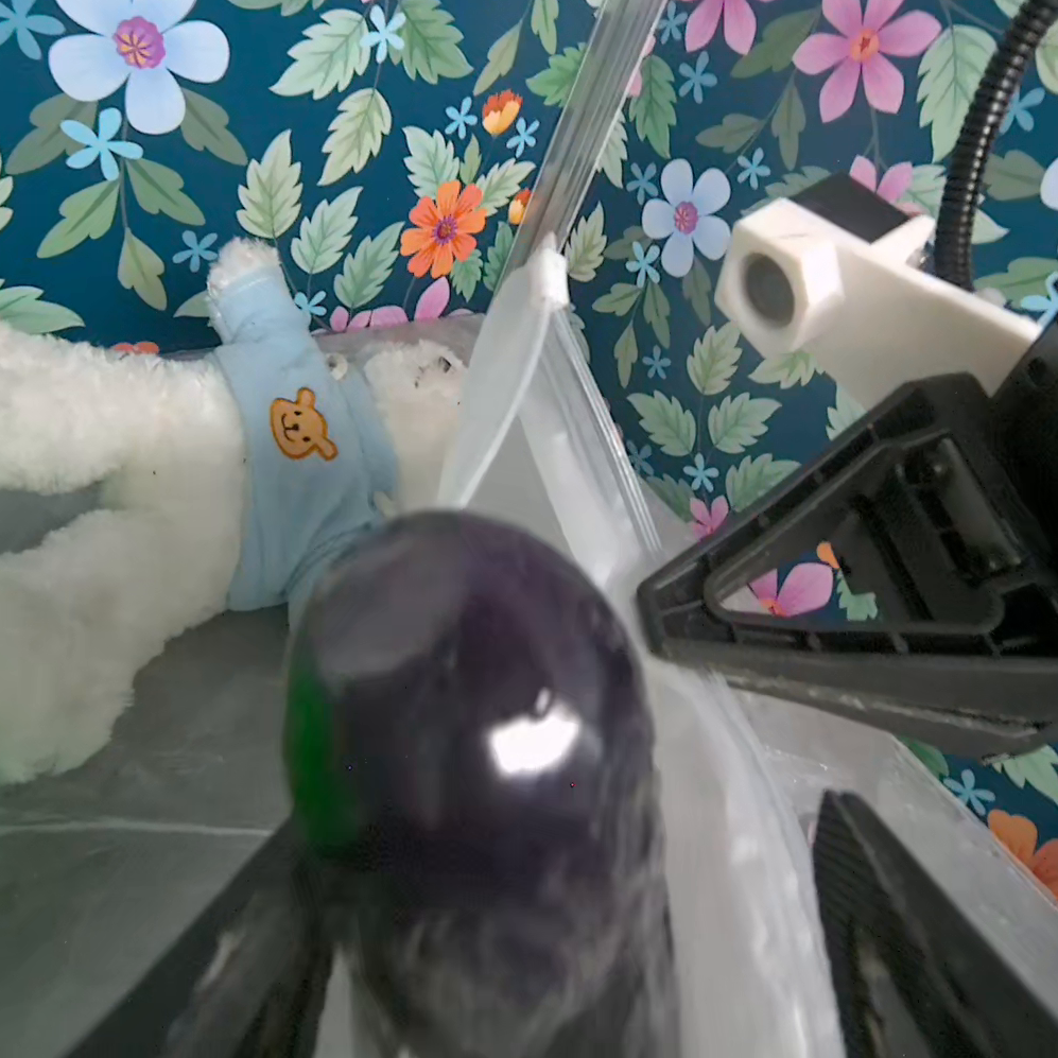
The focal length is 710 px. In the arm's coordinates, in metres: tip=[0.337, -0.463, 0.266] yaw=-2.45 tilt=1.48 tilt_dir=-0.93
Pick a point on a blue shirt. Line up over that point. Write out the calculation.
Blue shirt: pixel (304, 471)
Spot straight below the gripper: below the image
Offset right in the image ≈ -0.082 m
Offset up in the image ≈ 0.224 m
Image right, in the arm's axes = (cos(yaw), sin(yaw)) = (cos(-2.45), sin(-2.45)) = (-0.770, -0.638)
Image up, in the arm's axes = (-sin(yaw), cos(yaw)) = (0.638, -0.770)
Move = offset right × image right + offset up × image up = -0.082 × (-0.770, -0.638) + 0.224 × (0.638, -0.770) = (0.206, -0.120) m
Target = tip + move = (0.337, -0.463) + (0.206, -0.120) = (0.543, -0.583) m
Length of the move = √(0.206² + (-0.120)²) = 0.238 m
Lined up already (within 0.02 m)? 0.238 ≥ 0.02, so no
